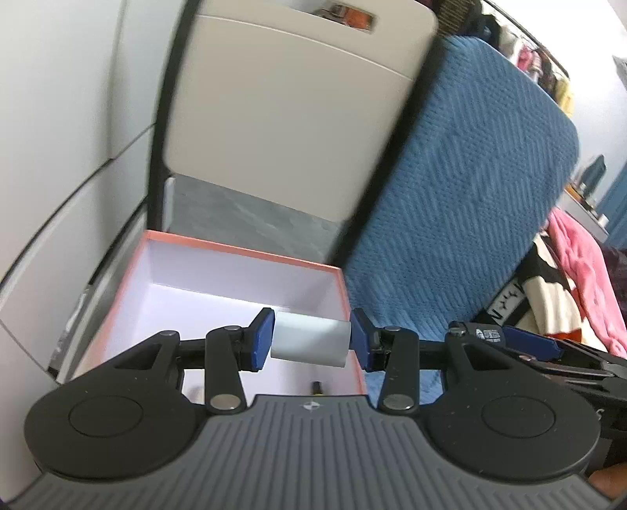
How far does pixel (240, 110) lie from the point of view of this shot? Answer: 0.358 meters
Can you tell how far pixel (532, 295) is from the camera? Answer: 0.468 meters
How much is the distance from pixel (377, 219) to pixel (148, 46)? Answer: 0.536 meters
